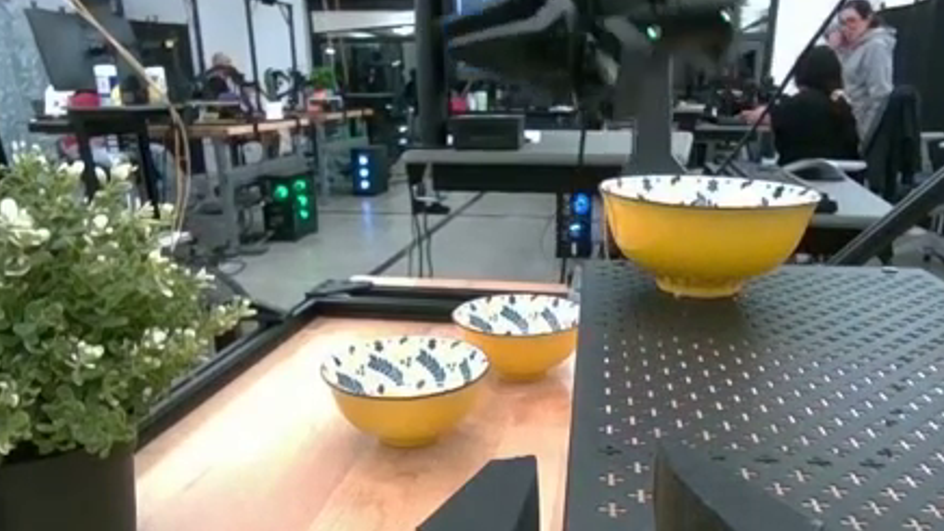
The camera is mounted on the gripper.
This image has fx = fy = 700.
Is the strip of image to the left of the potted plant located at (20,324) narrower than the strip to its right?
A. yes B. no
A.
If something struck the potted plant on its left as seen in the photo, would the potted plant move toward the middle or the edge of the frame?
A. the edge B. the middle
B.
